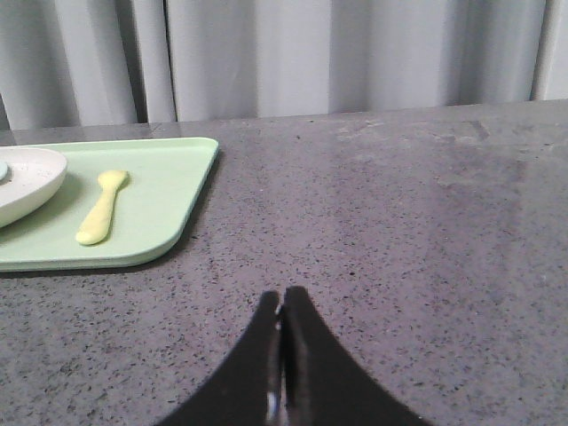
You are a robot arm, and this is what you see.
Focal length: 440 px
Question: Judging by depth only, is point (15, 70) nearer to the viewer than point (160, 371)?
Answer: No.

Question: Tell me the distance from the viewpoint to point (244, 193). Round it. Reply in plain English.
Answer: The range from the camera to point (244, 193) is 40 cm.

Question: Need the farther of point (278, 392) and point (415, 126) from the camera. Reply in plain English.
Answer: Between point (278, 392) and point (415, 126), the greater distance from the camera belongs to point (415, 126).

Question: How far is point (415, 126) located from point (15, 70)? Round it. Reply in plain English.
Answer: Point (415, 126) and point (15, 70) are 58 cm apart.

Question: Guess how far point (415, 77) is from the lens. Round it. Reply in plain English.
Answer: Point (415, 77) lies at roughly 64 cm from the camera.

